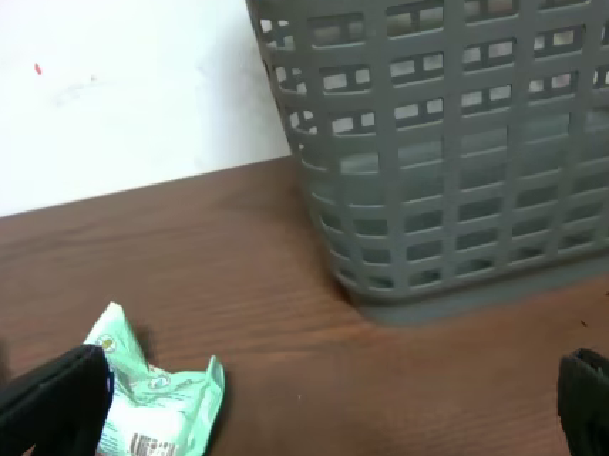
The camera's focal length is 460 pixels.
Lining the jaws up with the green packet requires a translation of 96 mm left and 143 mm down.
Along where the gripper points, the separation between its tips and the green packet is 113 mm.
